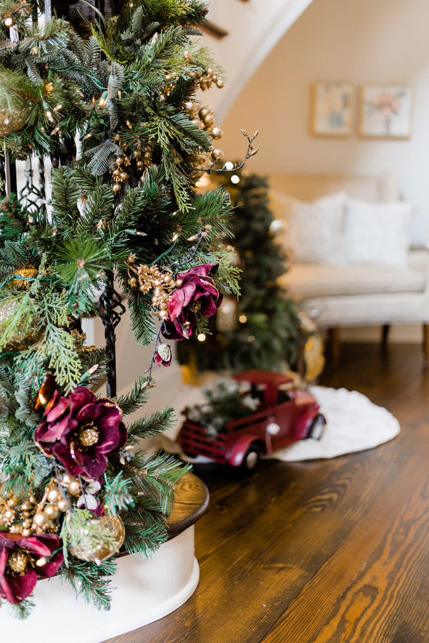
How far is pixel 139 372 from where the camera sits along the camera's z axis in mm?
2070

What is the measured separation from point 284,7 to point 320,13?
2.30 metres

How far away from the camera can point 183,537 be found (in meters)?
1.30

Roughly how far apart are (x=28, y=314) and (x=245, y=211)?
193 cm

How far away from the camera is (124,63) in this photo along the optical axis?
110 cm

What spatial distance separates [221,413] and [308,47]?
3.12 meters

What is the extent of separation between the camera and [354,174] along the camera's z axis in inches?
171

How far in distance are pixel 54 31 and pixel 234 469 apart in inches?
56.1

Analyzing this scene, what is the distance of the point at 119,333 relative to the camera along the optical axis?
1967mm

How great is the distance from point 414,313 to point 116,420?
2.90 meters

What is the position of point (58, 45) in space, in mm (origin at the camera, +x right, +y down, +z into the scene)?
(-269, -475, 1028)

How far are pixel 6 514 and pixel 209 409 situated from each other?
3.71 feet

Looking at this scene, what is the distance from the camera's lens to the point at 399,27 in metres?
4.11

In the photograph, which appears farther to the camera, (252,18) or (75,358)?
(252,18)

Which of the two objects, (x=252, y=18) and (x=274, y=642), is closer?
(x=274, y=642)

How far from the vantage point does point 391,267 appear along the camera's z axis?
376 centimetres

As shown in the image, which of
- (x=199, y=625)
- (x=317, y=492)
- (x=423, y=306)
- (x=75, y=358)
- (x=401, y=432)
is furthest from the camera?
(x=423, y=306)

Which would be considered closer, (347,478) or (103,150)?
(103,150)

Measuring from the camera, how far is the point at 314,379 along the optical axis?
310cm

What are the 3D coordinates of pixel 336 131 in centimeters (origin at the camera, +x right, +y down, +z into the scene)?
(89, -138, 433)

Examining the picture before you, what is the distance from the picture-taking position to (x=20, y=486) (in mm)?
1057

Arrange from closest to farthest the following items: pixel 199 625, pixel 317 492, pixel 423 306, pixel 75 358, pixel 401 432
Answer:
pixel 75 358 < pixel 199 625 < pixel 317 492 < pixel 401 432 < pixel 423 306

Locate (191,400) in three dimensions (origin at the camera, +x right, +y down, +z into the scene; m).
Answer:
(-0.10, 0.33, 2.53)
